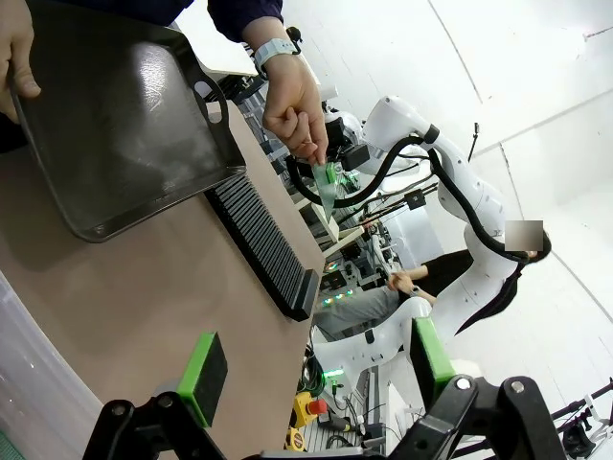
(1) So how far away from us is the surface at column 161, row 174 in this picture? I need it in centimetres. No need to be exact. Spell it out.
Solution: forty-nine centimetres
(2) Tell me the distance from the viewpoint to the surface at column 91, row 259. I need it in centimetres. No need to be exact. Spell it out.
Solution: thirty-six centimetres
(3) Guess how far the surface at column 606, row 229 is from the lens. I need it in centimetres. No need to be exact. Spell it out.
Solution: three hundred sixteen centimetres
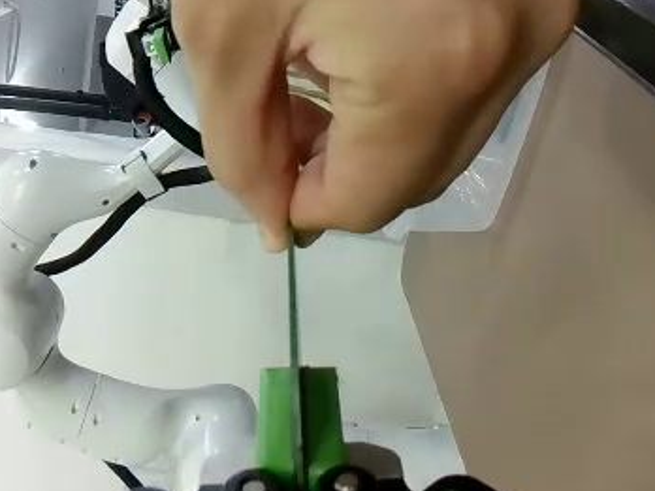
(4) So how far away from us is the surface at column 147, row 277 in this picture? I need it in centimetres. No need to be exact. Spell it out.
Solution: one hundred ninety-one centimetres
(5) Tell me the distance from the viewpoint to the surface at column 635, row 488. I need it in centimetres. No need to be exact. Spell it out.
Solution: thirty-eight centimetres
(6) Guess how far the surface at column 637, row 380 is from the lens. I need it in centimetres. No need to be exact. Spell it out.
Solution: forty centimetres
